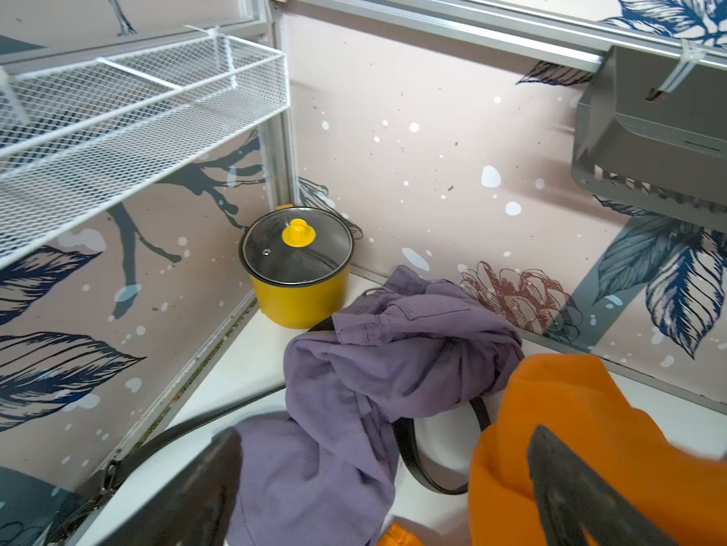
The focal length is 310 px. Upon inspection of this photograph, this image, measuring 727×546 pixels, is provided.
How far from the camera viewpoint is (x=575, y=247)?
1.524 feet

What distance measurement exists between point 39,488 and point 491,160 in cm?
66.5

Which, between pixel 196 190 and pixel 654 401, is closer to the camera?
pixel 196 190

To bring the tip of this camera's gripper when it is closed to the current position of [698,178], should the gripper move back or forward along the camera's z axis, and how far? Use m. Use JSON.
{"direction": "forward", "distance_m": 0.126}

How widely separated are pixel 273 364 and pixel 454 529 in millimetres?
315

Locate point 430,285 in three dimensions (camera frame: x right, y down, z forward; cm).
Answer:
(12.6, 2.1, 56.5)

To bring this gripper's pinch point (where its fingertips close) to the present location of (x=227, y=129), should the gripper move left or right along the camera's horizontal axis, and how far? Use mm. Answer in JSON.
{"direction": "left", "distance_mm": 136}

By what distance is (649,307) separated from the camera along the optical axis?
0.474m

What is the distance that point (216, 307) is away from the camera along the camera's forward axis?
551 millimetres

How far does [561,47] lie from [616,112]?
121 mm

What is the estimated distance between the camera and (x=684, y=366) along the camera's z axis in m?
0.511

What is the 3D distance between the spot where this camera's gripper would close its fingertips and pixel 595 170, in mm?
309

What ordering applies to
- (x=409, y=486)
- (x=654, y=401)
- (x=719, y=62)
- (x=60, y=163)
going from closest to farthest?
(x=60, y=163) → (x=719, y=62) → (x=409, y=486) → (x=654, y=401)

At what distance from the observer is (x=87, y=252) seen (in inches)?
13.05

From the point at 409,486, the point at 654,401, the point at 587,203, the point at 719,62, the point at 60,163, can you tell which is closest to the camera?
the point at 60,163

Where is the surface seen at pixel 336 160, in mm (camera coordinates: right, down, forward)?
(-46, -182, 530)

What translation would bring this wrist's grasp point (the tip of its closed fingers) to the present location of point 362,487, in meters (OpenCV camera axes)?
(-0.007, 0.178, 0.257)

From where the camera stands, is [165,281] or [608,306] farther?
[608,306]

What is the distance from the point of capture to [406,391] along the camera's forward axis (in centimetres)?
37.4

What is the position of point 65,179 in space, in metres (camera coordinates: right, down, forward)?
(-0.205, -0.061, 0.224)

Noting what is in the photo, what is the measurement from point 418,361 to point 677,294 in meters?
0.428

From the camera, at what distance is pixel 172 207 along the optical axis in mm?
405

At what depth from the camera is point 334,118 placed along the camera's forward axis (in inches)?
19.08

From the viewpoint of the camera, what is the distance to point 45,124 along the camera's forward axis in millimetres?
229

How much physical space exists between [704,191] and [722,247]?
271mm

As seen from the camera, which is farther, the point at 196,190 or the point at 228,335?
the point at 228,335

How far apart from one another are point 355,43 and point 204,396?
49.7cm
